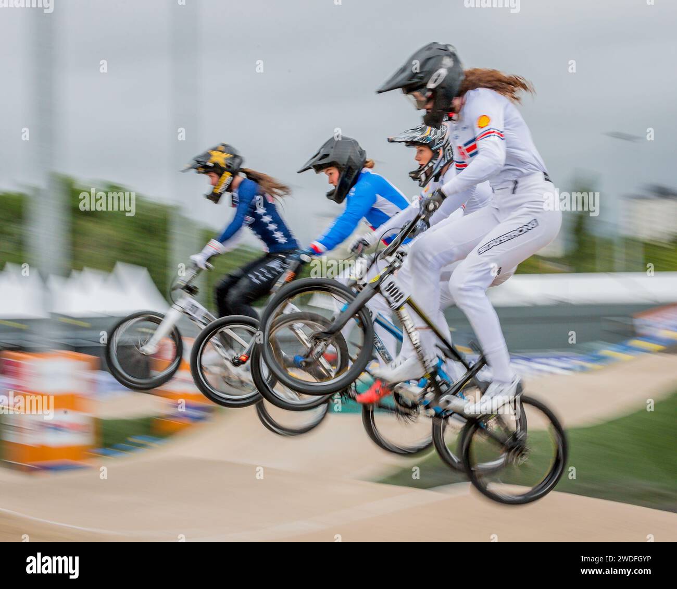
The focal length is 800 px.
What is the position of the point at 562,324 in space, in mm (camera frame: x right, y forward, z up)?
(3727, 13242, -498)

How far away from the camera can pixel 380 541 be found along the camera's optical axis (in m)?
5.42

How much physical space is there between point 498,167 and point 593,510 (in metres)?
2.99

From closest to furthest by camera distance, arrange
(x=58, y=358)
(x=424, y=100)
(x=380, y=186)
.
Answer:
(x=424, y=100)
(x=380, y=186)
(x=58, y=358)

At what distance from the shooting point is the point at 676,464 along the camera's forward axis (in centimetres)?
857

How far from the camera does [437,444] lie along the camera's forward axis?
5691mm

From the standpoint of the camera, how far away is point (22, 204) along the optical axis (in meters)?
18.1

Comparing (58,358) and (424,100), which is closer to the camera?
(424,100)

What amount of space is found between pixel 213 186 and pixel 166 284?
18.8ft

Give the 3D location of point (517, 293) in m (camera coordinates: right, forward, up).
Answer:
(2.98, 13.23, 0.02)

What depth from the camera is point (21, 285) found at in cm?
1130

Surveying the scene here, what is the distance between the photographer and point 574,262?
55.1ft

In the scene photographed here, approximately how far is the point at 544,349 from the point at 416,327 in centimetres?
811

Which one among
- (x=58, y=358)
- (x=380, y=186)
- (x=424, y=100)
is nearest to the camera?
(x=424, y=100)

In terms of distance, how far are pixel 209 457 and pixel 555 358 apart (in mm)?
6734

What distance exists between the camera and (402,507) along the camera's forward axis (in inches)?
242

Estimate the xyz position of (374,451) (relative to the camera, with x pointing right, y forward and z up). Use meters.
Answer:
(0.39, 8.63, -1.70)

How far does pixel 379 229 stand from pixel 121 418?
5749 mm

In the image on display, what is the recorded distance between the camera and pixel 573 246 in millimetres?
17438

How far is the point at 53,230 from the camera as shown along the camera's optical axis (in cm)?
746

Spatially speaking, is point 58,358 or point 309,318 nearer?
point 309,318

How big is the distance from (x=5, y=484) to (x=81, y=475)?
0.65 metres

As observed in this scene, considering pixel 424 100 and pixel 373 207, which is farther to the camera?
pixel 373 207
